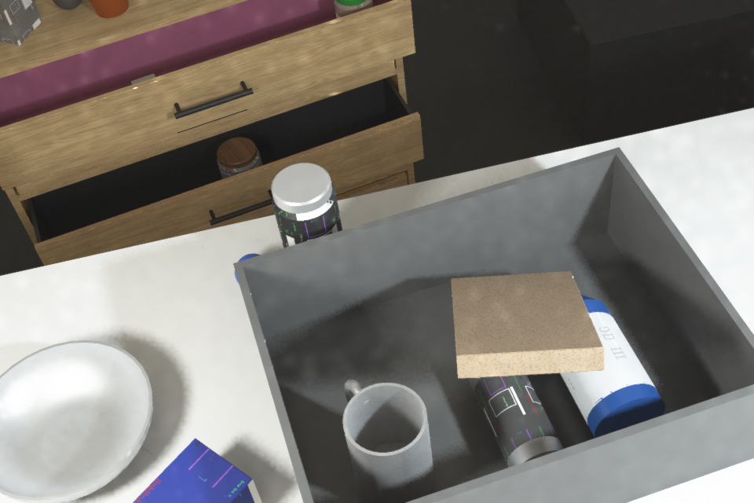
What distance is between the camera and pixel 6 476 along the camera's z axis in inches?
37.43

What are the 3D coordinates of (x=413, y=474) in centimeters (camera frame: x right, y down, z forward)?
(3.1, 19.1, 86.8)

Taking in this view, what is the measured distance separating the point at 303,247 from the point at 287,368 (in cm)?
13.4

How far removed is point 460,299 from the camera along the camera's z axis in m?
0.927

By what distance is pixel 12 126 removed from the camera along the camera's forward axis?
1700mm

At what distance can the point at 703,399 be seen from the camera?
0.950 metres

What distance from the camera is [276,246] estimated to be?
1.135 m

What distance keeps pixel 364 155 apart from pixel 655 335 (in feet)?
3.719

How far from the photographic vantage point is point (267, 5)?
194.1 centimetres

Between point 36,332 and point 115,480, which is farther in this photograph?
point 36,332

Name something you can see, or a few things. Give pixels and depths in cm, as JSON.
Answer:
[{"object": "mug", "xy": [386, 431], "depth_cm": 93.2}, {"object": "box", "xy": [523, 326], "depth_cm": 85.2}]

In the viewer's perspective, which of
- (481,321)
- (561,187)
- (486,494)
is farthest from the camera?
(561,187)

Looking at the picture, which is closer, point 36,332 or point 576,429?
point 576,429

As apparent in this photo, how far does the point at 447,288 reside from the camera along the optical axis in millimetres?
1068

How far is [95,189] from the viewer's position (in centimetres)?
209.7

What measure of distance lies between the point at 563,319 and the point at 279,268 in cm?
28.2

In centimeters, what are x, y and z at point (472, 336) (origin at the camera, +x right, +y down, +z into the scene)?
(7.9, 7.1, 84.0)

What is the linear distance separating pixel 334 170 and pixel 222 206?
23.7cm
